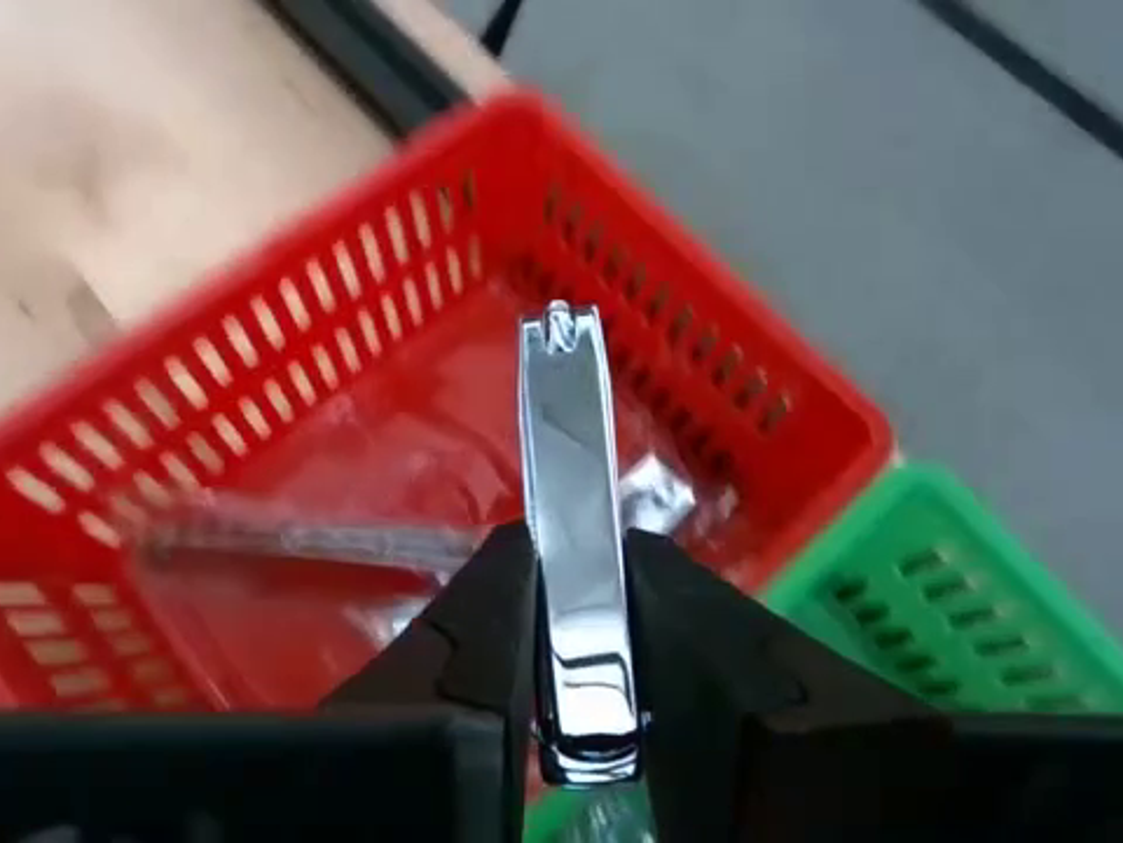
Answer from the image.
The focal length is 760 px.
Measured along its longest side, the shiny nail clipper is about 6.6 cm.
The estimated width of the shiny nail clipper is 1.1 cm.
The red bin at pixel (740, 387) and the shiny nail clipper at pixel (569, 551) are 8.7 cm apart.
